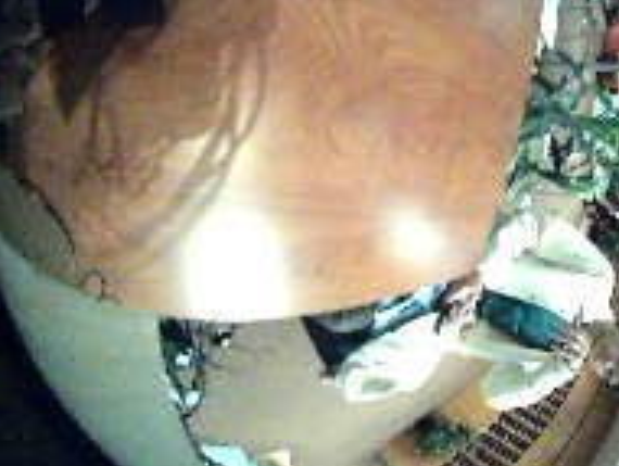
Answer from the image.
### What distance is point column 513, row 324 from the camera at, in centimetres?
61.8 centimetres

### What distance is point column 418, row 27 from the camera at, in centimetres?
14.7 centimetres

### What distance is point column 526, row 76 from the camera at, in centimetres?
20.5 centimetres

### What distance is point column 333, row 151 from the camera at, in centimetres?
19.2 centimetres

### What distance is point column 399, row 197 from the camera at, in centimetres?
23.6 centimetres

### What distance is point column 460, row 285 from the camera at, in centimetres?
57.7 centimetres

